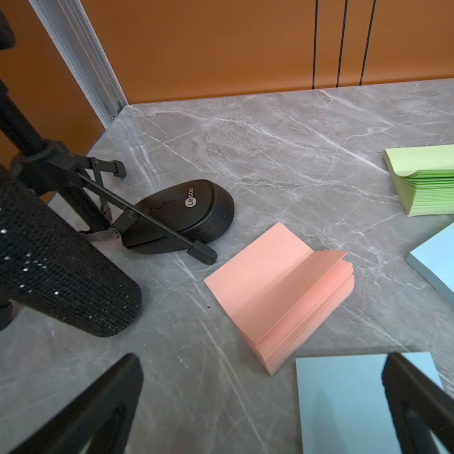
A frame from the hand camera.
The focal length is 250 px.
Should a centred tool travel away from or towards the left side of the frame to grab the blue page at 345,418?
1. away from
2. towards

1

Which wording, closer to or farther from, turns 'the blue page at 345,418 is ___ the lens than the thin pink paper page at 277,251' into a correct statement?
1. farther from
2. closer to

2

